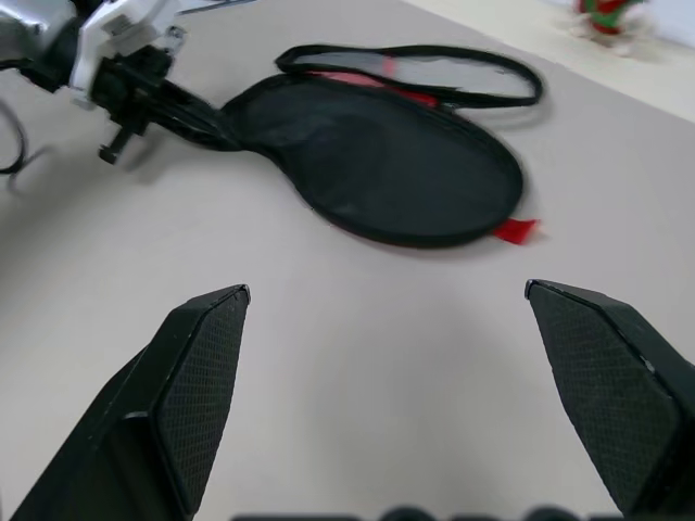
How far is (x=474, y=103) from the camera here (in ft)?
1.274

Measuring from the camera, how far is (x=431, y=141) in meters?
0.353

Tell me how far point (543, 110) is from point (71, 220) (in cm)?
40.2

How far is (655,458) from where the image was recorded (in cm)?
6.2

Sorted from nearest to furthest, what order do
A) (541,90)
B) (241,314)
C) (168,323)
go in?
1. (168,323)
2. (241,314)
3. (541,90)

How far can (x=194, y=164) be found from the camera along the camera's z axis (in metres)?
0.334

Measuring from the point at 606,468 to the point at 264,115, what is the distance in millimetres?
365

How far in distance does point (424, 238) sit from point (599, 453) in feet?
0.686

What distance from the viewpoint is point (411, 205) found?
30.0 centimetres

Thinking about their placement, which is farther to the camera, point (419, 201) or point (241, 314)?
point (419, 201)

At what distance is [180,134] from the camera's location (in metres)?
0.348

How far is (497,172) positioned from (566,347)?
26.2cm

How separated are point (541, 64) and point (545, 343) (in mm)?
466

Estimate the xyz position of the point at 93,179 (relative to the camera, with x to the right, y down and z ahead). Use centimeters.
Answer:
(-18.7, -6.1, 32.0)

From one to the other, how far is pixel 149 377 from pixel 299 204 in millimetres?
248

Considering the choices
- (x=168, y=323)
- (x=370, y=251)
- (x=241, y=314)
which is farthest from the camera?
(x=370, y=251)

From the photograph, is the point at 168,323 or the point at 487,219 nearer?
the point at 168,323

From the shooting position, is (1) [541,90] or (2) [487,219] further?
(1) [541,90]

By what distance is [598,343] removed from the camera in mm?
75

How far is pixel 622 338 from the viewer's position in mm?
70

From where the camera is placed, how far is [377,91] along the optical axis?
1.320 ft

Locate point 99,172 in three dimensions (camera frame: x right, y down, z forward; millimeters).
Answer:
(-186, -68, 326)

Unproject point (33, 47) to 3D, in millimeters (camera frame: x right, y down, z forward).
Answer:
(-206, -142, 282)
